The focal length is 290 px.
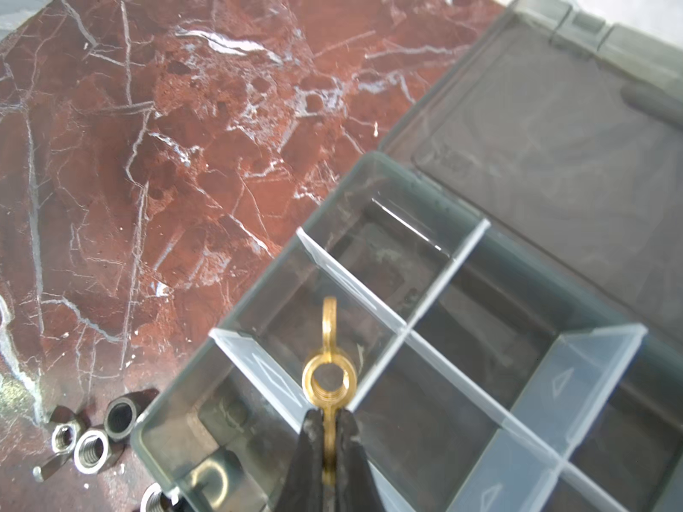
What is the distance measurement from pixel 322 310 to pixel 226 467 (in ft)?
0.338

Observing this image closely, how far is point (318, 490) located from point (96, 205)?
28.3cm

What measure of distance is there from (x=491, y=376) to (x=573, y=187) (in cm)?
13.4

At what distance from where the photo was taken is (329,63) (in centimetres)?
25.7

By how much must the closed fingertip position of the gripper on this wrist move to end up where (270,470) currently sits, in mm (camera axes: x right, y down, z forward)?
(-37, 71, 78)

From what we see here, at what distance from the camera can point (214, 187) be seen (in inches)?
9.10

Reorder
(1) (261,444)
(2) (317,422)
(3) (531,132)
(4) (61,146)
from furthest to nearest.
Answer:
1. (4) (61,146)
2. (3) (531,132)
3. (1) (261,444)
4. (2) (317,422)

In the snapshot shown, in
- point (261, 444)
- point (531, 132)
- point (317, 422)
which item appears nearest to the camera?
point (317, 422)

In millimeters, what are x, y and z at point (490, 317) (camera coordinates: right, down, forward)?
(92, 36, 187)

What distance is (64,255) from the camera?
0.737ft

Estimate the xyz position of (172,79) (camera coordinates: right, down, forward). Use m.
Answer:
(-0.162, -0.159, 0.268)

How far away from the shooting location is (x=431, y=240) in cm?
20.2

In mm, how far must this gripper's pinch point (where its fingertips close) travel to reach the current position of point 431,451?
108

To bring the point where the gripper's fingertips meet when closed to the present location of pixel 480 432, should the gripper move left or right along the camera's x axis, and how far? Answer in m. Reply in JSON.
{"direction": "right", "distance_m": 0.085}

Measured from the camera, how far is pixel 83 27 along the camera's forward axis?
11.81 inches

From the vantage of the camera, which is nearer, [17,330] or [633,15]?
[17,330]

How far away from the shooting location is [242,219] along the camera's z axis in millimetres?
221

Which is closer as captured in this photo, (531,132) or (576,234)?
(576,234)

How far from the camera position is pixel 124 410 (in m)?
0.178

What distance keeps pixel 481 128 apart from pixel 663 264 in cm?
13.7

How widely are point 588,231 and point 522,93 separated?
0.357ft

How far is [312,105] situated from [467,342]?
0.686 ft

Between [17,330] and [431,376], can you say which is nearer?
[431,376]

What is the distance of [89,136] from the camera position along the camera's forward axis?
257mm

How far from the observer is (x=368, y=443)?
0.559 ft

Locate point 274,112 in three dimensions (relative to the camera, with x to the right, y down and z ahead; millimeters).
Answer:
(-59, -116, 247)

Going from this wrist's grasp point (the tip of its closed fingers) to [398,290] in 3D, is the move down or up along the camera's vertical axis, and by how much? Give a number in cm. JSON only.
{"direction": "up", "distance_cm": 2.9}
